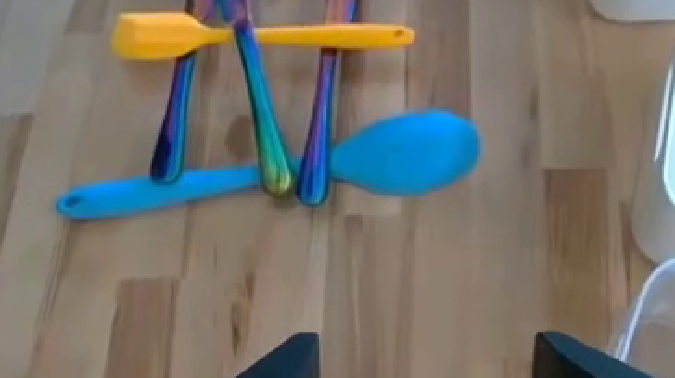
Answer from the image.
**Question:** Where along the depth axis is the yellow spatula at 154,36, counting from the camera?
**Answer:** 0.403 m

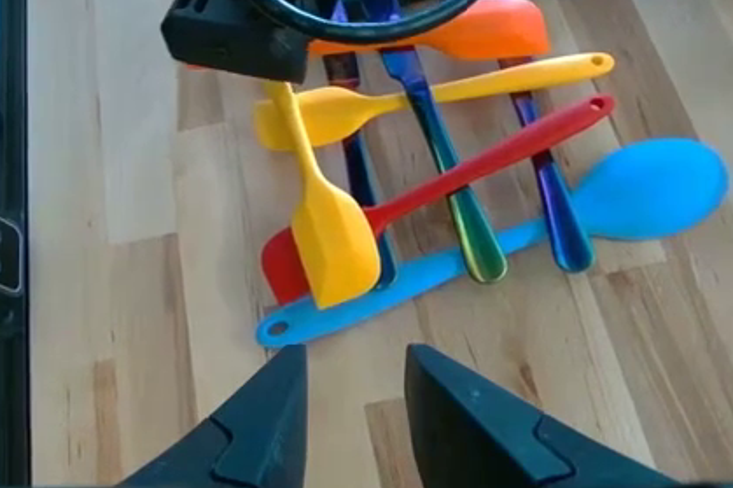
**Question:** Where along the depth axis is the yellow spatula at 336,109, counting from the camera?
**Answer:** 0.326 m

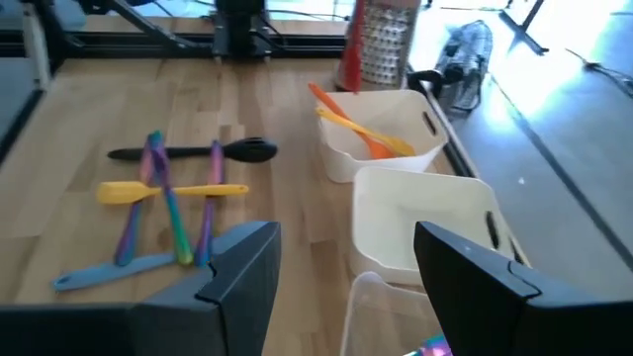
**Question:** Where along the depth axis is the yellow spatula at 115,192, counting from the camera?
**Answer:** 0.438 m

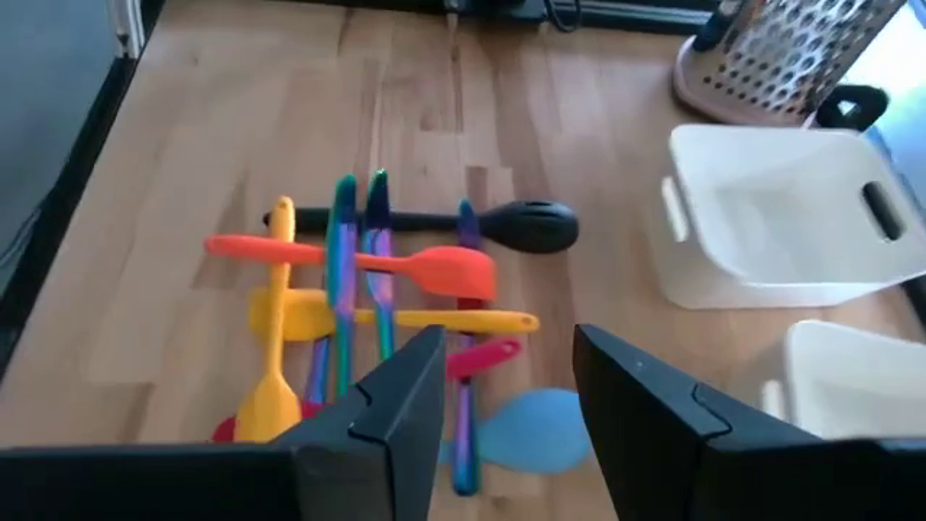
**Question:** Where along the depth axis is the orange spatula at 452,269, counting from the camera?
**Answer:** 0.347 m

